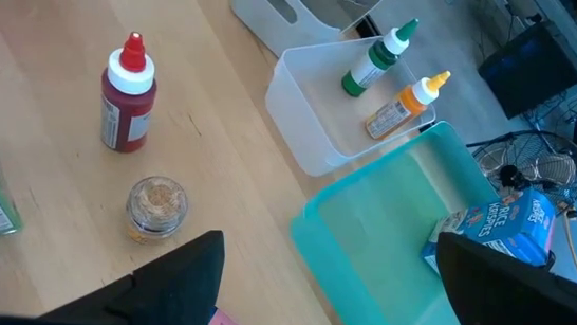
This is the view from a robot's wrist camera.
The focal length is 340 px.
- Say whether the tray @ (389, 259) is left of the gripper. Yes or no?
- no
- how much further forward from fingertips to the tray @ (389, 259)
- 9.5 in
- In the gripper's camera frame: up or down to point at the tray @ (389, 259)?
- down
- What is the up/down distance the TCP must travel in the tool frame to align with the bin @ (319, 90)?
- 0.7 in up
